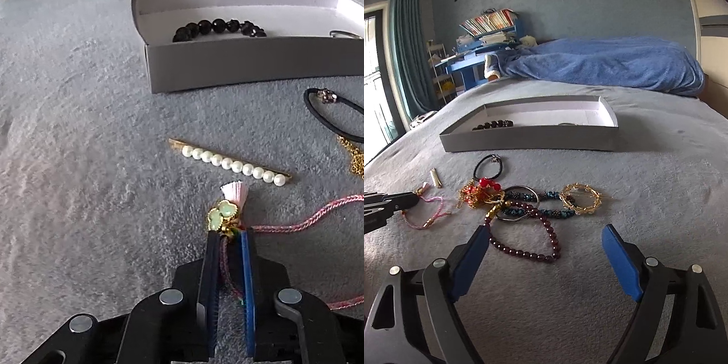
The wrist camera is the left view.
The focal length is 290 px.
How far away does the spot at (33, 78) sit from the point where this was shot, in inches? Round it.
9 in
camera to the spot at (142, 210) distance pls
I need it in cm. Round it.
13 cm
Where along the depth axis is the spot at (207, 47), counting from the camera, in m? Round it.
0.17 m
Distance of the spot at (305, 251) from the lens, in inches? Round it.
5 in
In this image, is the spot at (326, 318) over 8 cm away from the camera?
no
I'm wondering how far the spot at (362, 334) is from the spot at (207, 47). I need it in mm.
168 mm
